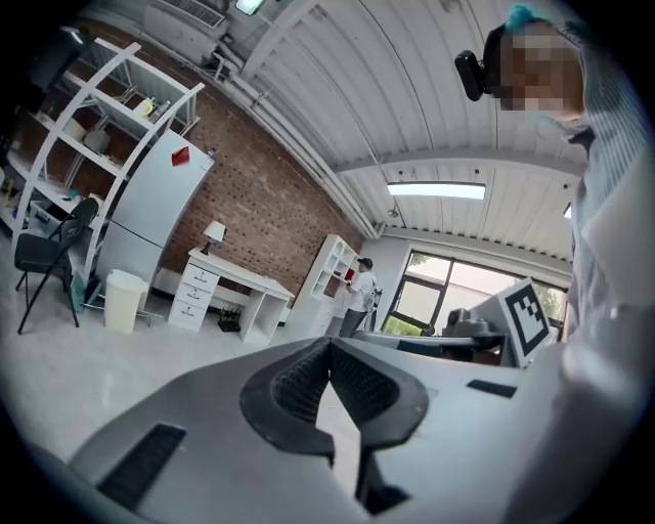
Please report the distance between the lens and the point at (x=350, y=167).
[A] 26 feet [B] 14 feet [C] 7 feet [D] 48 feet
C

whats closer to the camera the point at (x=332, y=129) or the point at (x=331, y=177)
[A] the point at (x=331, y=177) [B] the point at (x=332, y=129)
B

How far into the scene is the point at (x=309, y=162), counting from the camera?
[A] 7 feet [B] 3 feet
A

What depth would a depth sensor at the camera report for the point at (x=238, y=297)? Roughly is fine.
6 feet

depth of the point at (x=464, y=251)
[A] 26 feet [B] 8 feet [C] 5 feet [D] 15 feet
B

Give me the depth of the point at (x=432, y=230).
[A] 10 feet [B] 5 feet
A

